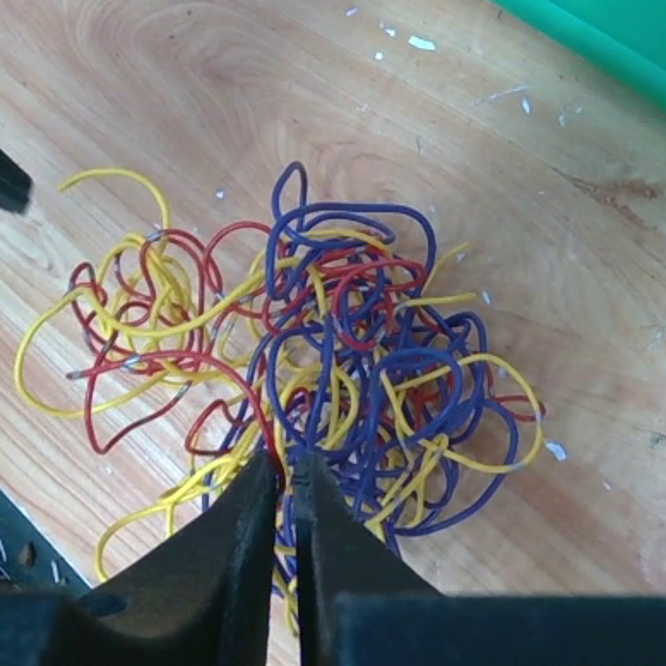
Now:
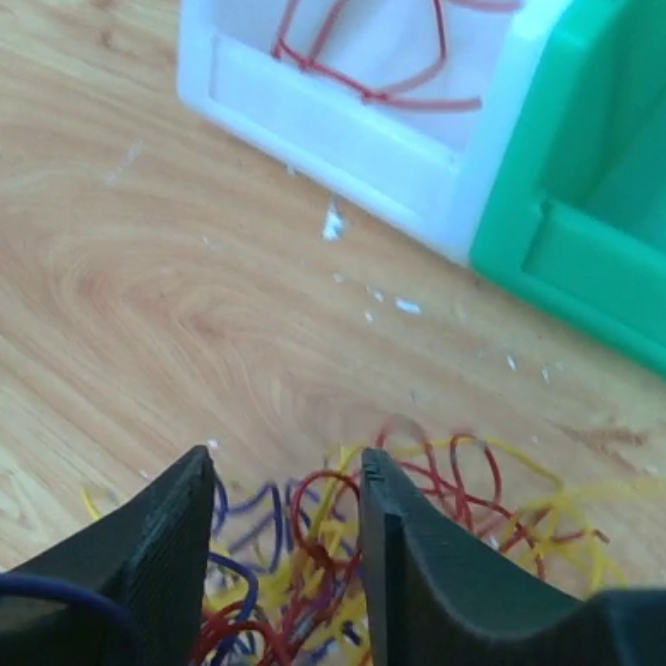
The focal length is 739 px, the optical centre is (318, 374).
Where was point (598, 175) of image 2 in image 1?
out of view
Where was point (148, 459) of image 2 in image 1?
[159, 211]
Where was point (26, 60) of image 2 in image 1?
out of view
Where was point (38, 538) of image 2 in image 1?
[64, 285]
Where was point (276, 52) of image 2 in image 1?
out of view
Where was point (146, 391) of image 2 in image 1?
[157, 141]
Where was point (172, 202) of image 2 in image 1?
out of view
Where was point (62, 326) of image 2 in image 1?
[78, 74]
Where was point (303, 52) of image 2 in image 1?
out of view
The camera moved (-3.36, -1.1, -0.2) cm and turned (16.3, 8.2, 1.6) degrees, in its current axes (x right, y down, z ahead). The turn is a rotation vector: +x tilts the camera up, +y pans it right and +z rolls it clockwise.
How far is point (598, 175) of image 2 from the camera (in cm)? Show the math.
In image 1: out of view, so can't triangulate
Depth by eye ≈ 22.7 cm
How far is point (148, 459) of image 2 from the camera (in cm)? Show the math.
In image 1: (159, 211)
Lens distortion: small
Corrected for the turn = (159, 211) rotated by (-16.3, -8.2, -1.6) degrees = (46, 428)
Shift in x = 46 - 148 = -102 px
Pixels from centre = 46 - 318 = -272 px
Depth = (focal length · move right - pixels from centre · move ahead) / shift = (739 · (-3.36) - (-272) · (-0.2)) / (-102) = (-2483.04 - 54.4) / (-102) = -2537.44 / (-102) = 24.9 cm
